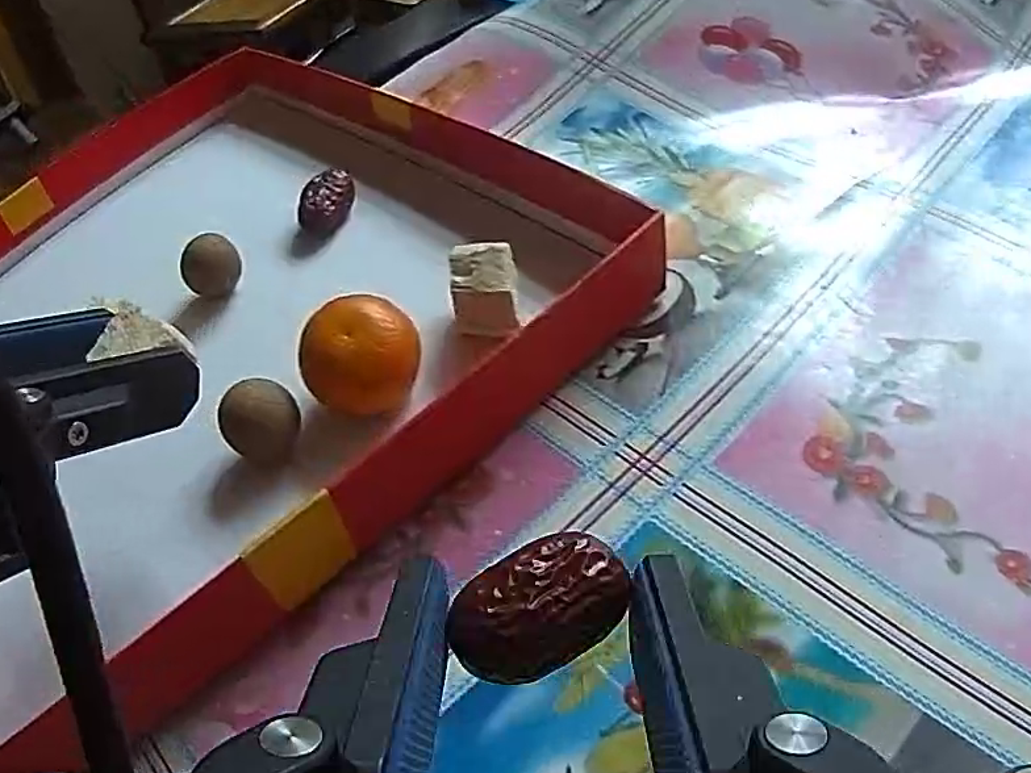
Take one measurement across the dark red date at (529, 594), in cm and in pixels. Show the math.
Physical size ≈ 1.9 cm
Opposite edges: (505, 555), (572, 662)
Size in pixels = sqrt((572 - 505)^2 + (662 - 555)^2) = 126 px
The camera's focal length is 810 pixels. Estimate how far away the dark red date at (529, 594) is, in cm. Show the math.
Distance = focal length * physical size / size in pixels = 810 * 1.9 / 126 = 12.2 cm
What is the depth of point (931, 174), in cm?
26.9
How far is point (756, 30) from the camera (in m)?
0.332
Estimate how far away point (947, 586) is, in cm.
16.9
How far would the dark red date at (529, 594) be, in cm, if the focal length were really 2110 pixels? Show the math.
Distance = focal length * physical size / size in pixels = 2110 * 1.9 / 126 = 31.8 cm
